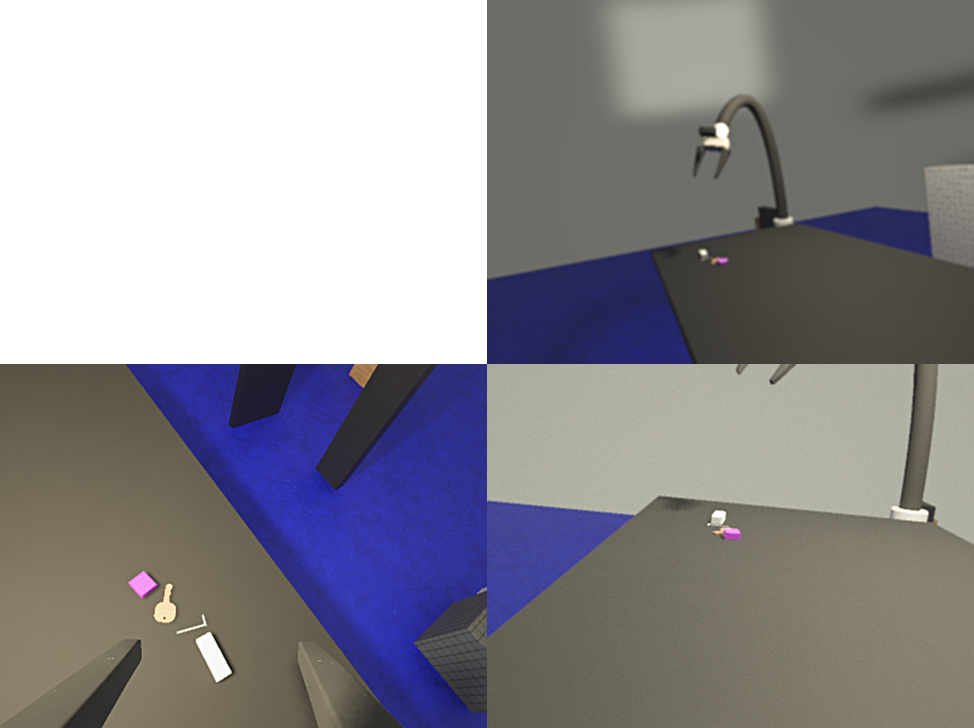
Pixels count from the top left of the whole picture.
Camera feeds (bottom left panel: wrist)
Question: Relative to the camera, is the hex key at column 194, row 626 farther off than the spot at pixel column 465, row 623? Yes or no?
Answer: no

Question: Give the 3D distance separating the spot at pixel column 166, row 426 and the block at column 213, row 657.
Answer: around 16.9 inches

Question: Let me know the depth of the block at column 213, row 657.
Answer: around 15.2 inches

Question: Depth estimate for the spot at pixel column 166, row 426, please.
Answer: around 22.7 inches

